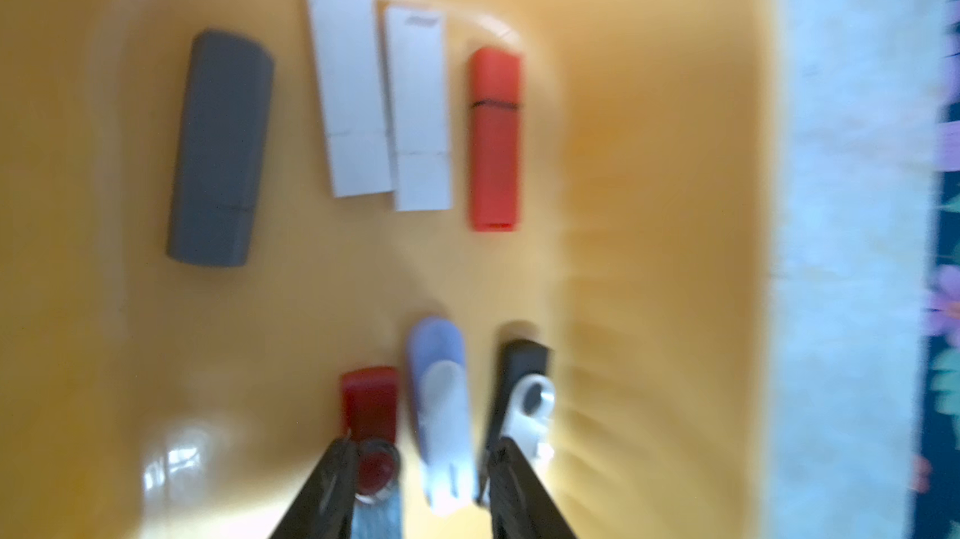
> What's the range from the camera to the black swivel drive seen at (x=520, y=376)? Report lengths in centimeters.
12.7 centimeters
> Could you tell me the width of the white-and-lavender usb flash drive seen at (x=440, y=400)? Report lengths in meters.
0.017 meters
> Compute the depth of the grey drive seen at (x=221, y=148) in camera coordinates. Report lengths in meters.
0.093 meters
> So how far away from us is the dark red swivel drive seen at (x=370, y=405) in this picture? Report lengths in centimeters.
11.2 centimeters
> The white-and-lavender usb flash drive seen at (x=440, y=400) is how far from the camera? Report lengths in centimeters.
11.2 centimeters
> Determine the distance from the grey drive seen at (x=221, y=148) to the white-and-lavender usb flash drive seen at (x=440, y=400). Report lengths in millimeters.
87 millimeters
